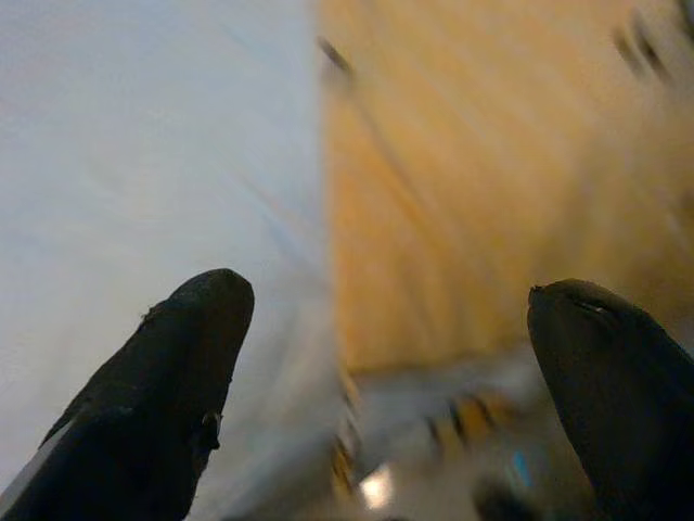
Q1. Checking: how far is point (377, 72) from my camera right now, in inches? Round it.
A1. Roughly 11 inches

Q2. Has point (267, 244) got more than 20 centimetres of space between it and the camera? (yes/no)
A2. Yes

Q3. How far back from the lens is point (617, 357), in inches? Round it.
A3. Roughly 3 inches

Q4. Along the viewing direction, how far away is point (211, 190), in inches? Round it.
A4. Roughly 11 inches

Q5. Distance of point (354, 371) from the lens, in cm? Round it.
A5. Roughly 27 centimetres

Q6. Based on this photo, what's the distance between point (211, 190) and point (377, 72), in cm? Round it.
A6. Roughly 13 centimetres

